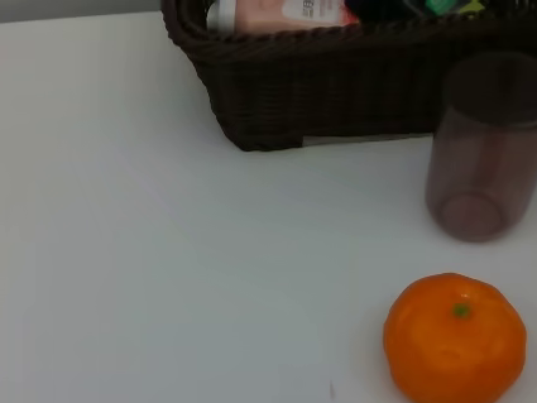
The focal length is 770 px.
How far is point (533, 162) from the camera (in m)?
0.445
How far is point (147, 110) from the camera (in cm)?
57.7
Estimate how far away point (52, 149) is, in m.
0.553
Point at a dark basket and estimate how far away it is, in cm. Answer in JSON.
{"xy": [379, 89], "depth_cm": 51.4}
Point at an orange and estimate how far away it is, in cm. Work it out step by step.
Location: (455, 342)
Edge pixels: (401, 293), (502, 394)
Size in the image = sqrt((502 - 401)**2 + (394 - 293)**2) = 143 px
Real size ~ 7.5 cm
Depth = focal length * real size / size in the image = 770 * 7.5 / 143 = 40.4 cm
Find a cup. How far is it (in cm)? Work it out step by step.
Location: (493, 144)
Edge pixels: (454, 238), (521, 53)
Size in the image = sqrt((521 - 454)**2 + (238 - 53)**2) = 197 px
Real size ~ 11.6 cm
Depth = focal length * real size / size in the image = 770 * 11.6 / 197 = 45.3 cm
